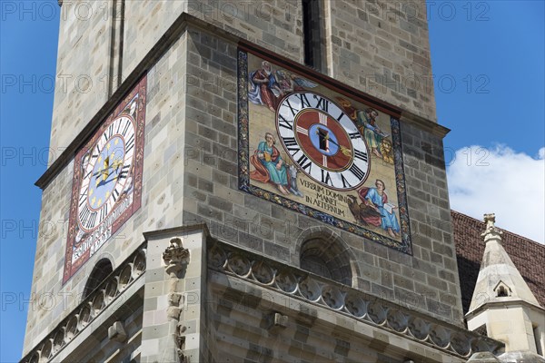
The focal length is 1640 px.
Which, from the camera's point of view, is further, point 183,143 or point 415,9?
point 415,9

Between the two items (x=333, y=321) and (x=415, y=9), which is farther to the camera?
(x=415, y=9)

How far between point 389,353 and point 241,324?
2513 millimetres

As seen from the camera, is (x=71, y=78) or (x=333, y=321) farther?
(x=71, y=78)

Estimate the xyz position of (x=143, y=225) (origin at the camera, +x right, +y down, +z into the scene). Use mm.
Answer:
(-1859, 637, 23656)

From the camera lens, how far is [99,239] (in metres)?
24.9

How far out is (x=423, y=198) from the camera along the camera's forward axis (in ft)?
85.0

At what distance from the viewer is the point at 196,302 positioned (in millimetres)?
21375

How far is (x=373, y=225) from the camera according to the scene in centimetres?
2483

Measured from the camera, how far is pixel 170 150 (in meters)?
23.7

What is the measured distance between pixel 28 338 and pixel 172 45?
5.27 meters

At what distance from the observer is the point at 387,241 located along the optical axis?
81.5 feet

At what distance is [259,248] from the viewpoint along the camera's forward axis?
23250mm

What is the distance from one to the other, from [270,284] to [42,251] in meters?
5.53

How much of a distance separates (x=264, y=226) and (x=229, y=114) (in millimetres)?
1892

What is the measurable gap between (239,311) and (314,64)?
5706mm

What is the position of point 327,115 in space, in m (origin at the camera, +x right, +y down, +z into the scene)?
(0.86, -1.03, 25.53)

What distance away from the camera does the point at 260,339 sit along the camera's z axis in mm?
22422

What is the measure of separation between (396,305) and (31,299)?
20.8ft

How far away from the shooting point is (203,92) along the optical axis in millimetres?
24297

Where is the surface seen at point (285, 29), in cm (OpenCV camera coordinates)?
(21, -243, 2614)
